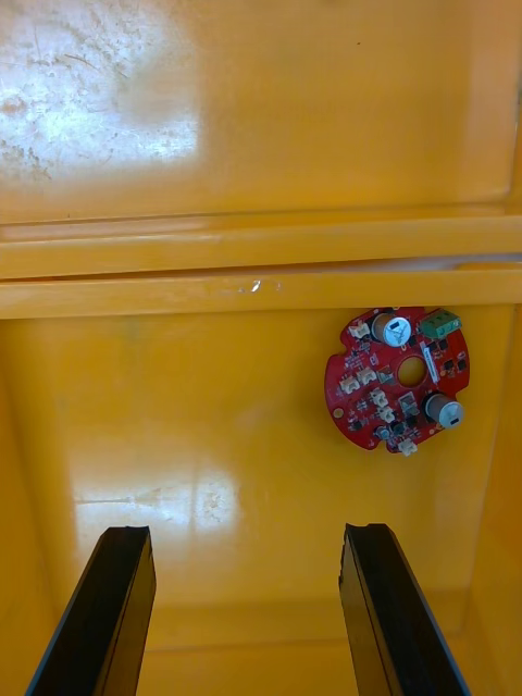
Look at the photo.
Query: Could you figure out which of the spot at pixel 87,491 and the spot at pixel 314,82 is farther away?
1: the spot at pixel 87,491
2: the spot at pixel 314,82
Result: 1: the spot at pixel 87,491
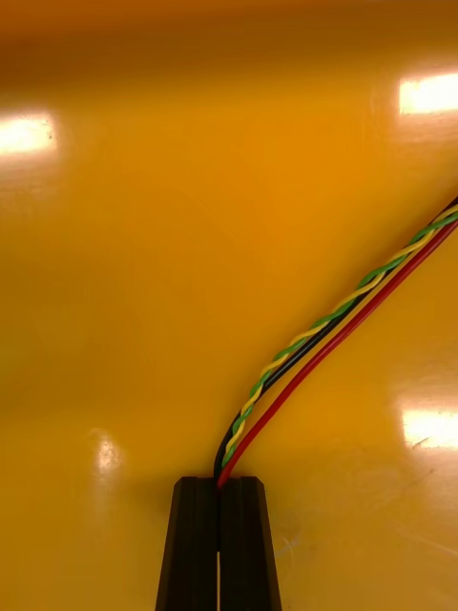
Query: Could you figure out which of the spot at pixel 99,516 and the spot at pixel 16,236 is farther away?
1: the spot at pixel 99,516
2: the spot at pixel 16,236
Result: 1: the spot at pixel 99,516
